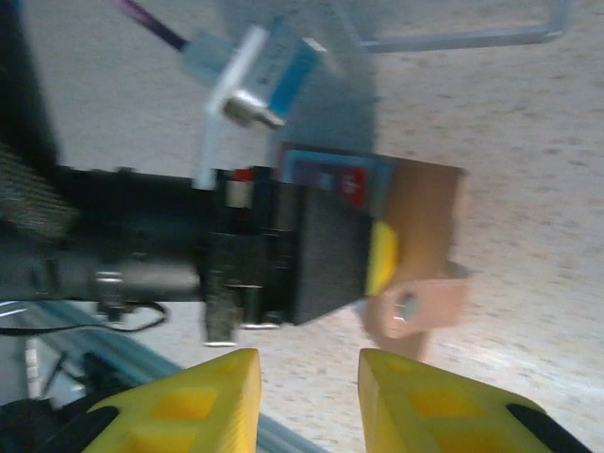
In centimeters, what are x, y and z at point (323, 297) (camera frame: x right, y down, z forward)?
(0.8, 2.9, 15.7)

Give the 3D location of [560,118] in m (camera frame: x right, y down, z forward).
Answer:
(0.122, -0.053, 0.174)

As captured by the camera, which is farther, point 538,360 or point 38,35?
point 38,35

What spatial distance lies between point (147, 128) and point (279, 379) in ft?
0.870

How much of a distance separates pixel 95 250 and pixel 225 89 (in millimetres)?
78

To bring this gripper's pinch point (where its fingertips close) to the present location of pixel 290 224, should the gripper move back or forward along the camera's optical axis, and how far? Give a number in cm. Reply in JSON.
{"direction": "forward", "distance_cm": 6.1}

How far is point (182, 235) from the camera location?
0.471 ft

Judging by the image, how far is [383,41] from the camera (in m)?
0.218

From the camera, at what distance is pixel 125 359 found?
43.8 cm

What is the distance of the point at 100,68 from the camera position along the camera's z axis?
1.298 feet

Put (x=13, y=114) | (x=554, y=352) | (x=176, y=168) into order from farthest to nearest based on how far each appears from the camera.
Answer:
(x=176, y=168) → (x=554, y=352) → (x=13, y=114)

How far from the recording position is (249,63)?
0.472 feet

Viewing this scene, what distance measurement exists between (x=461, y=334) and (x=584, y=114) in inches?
5.02

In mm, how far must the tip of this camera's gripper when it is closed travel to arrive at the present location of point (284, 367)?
214

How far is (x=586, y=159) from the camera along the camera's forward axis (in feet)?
0.559

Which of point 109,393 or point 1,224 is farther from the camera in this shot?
point 109,393

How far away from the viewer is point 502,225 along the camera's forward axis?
0.635 feet

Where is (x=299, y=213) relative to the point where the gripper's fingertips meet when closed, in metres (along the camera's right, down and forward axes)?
(-0.003, -0.041, 0.061)

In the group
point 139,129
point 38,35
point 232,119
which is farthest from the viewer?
point 38,35

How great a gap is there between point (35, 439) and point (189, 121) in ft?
1.054

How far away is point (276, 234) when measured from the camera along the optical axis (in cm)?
15.2

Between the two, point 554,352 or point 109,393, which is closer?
point 554,352

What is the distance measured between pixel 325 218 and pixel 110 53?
0.357 meters

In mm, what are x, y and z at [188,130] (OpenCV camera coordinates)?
(-102, -88, 326)

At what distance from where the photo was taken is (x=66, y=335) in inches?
20.69

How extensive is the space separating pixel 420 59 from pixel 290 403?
262 millimetres

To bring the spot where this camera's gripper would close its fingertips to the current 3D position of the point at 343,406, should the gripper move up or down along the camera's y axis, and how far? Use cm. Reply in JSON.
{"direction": "down", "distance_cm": 9.2}
